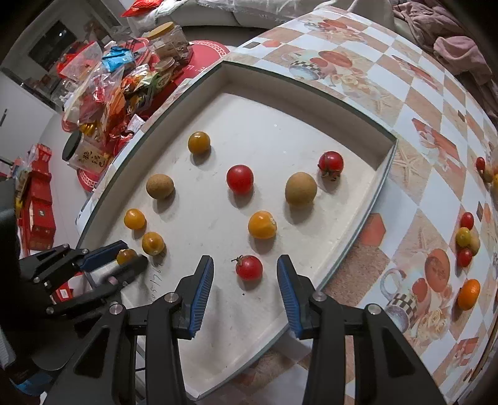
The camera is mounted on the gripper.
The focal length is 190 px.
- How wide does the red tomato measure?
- 2.1 cm.
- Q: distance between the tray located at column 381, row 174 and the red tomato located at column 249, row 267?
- 13.0 cm.
